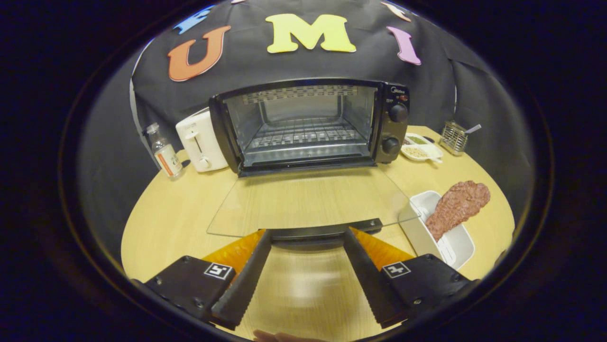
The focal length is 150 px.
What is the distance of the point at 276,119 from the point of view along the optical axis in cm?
42.6

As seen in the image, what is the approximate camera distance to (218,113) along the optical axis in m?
0.20

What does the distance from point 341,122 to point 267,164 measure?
25.6 centimetres

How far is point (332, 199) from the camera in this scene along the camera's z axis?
0.24 metres

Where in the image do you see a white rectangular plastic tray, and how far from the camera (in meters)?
(417, 223), 0.153 meters

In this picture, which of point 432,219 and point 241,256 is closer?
point 241,256

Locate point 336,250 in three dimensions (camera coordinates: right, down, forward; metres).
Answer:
(0.037, 0.114, 0.170)

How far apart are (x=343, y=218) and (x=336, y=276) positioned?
10.0 cm

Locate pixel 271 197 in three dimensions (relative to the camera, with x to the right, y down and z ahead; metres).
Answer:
(-0.063, 0.048, 0.252)

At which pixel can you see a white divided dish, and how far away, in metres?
(422, 147), 0.340 metres

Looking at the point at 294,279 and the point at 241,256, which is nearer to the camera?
the point at 241,256

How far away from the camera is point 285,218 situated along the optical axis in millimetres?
218

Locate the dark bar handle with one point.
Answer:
(327, 231)

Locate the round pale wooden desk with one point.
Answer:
[161, 218]

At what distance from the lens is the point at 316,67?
0.44 m

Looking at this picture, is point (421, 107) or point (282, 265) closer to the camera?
point (282, 265)

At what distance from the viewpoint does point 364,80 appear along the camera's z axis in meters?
0.19

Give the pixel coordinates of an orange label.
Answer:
(163, 152)

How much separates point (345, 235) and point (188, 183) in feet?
1.23

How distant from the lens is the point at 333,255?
0.17 meters

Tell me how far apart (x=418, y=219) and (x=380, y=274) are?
13.6cm

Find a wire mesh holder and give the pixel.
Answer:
(453, 138)

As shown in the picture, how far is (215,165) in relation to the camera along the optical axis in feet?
1.04
